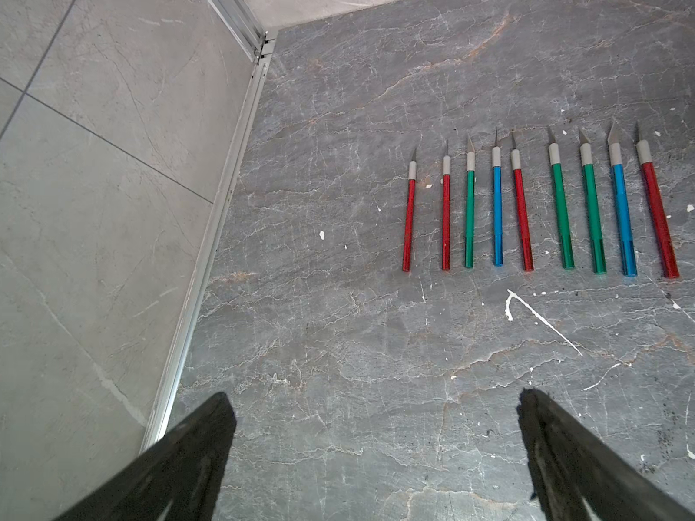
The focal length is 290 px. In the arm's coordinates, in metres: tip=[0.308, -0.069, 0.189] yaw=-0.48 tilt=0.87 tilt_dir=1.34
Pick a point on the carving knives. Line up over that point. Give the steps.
Carving knives: pixel (523, 216)
Going straight down, the gripper lands at: (434, 386)
Error right in the image ≈ 0.092 m
Error up in the image ≈ 0.136 m
Image right, in the arm's axes = (cos(yaw), sin(yaw)) = (cos(-0.48), sin(-0.48)) = (0.887, -0.462)
Image up, in the arm's axes = (-sin(yaw), cos(yaw)) = (0.462, 0.887)
Move = error right × image right + error up × image up = 0.092 × (0.887, -0.462) + 0.136 × (0.462, 0.887) = (0.144, 0.078) m
Goal = tip + move = (0.308, -0.069) + (0.144, 0.078) = (0.452, 0.009) m
Length of the move = √(0.144² + 0.078²) = 0.164 m
Lined up before moving (within 0.02 m)? 0.164 ≥ 0.02, so no
